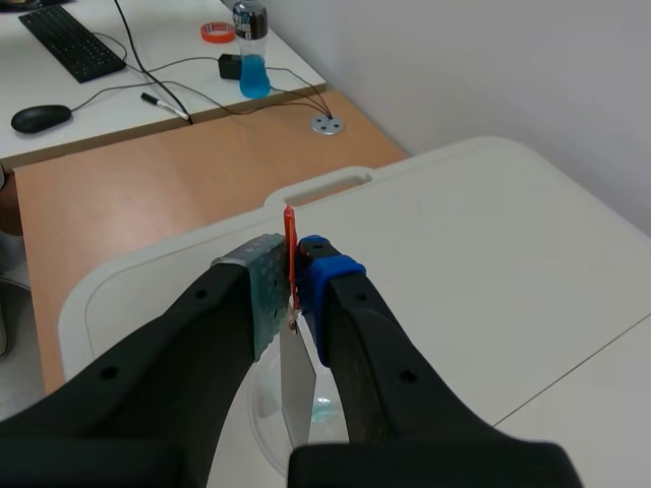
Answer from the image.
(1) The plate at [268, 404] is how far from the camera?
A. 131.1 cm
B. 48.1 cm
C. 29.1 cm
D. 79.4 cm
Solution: C
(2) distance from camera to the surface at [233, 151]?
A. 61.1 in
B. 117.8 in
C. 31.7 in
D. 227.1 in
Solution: C
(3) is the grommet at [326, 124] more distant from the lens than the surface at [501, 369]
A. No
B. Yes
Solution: B
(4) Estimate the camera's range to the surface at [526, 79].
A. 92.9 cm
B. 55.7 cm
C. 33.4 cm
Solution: B
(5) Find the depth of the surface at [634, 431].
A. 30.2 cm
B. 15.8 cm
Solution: A
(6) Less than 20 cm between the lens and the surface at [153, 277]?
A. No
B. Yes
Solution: A
